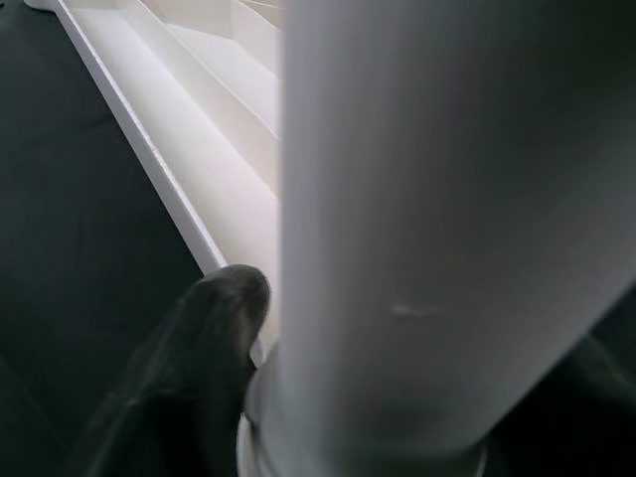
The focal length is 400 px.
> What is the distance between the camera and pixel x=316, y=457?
Pixel x=316, y=457 appears at a camera distance of 66 millimetres.
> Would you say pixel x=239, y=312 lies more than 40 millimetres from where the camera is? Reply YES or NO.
YES.
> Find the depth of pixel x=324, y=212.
Pixel x=324, y=212 is at a depth of 86 millimetres.
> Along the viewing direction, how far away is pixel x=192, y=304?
The scene depth at pixel x=192, y=304 is 71 millimetres.
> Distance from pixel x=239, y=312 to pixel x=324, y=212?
The estimated distance from pixel x=239, y=312 to pixel x=324, y=212 is 28 millimetres.
